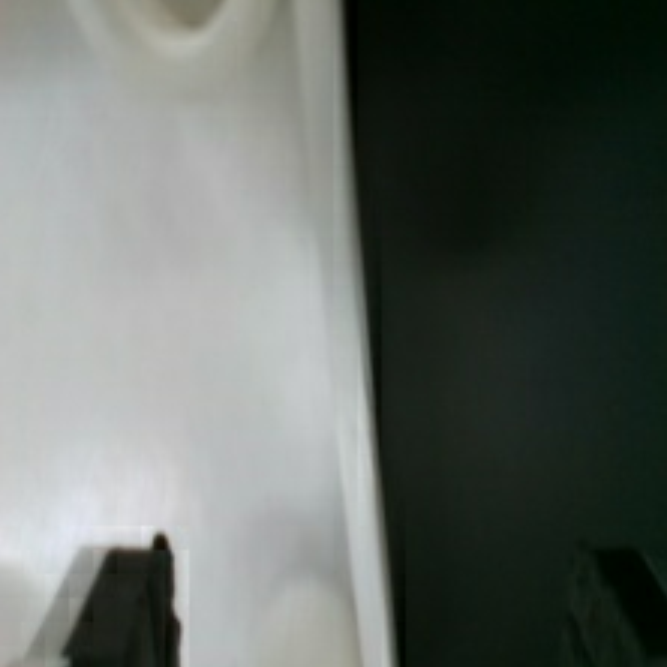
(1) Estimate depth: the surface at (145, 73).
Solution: Around 10.5 centimetres
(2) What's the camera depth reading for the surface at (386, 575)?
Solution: Around 13.7 centimetres
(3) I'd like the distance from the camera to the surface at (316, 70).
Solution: Around 10.5 centimetres
